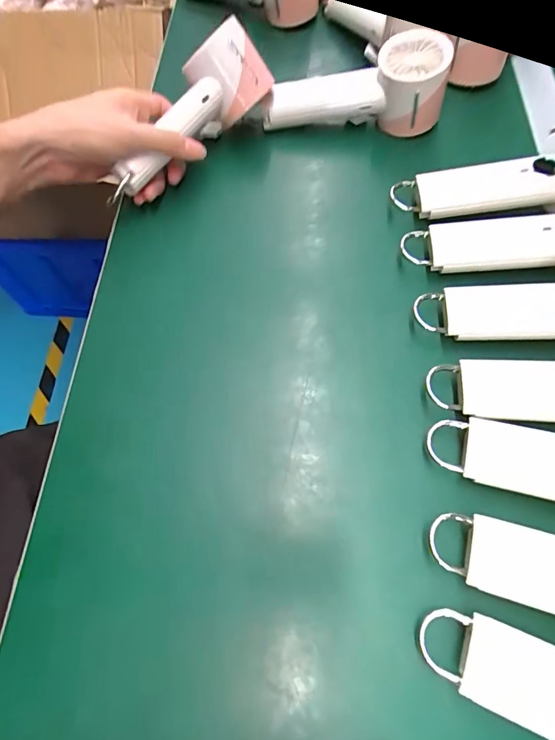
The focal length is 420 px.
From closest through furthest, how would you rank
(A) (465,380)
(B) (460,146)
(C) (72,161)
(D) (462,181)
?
1. (A) (465,380)
2. (C) (72,161)
3. (D) (462,181)
4. (B) (460,146)

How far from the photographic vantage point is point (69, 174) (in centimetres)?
33.6

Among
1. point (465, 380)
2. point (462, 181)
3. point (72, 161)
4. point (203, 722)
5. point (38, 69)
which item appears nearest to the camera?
point (203, 722)

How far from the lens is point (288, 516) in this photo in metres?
0.28

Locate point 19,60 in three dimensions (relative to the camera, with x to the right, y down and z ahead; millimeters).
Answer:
(-355, -426, 576)

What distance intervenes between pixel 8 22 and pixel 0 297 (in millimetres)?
730

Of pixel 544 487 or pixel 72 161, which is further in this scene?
pixel 72 161

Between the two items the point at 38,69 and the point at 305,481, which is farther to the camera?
the point at 38,69

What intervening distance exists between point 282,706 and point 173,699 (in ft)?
0.21

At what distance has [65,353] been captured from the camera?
3.670 feet

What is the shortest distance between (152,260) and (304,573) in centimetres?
34.0

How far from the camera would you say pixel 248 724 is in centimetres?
23.5

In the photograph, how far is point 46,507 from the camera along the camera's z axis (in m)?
0.29

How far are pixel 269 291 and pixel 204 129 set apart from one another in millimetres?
170

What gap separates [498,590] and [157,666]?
20.6 cm

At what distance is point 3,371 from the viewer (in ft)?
4.16

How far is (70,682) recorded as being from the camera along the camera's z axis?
0.24 metres

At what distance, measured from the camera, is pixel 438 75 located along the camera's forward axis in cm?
37.2

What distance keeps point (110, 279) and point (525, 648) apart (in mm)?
458

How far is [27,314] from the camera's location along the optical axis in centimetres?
116.5

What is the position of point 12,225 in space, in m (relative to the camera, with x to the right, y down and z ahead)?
(-0.583, -0.319, 0.922)

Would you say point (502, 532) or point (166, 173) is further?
point (166, 173)

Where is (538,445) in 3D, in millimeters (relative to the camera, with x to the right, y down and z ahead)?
(165, 48, 264)
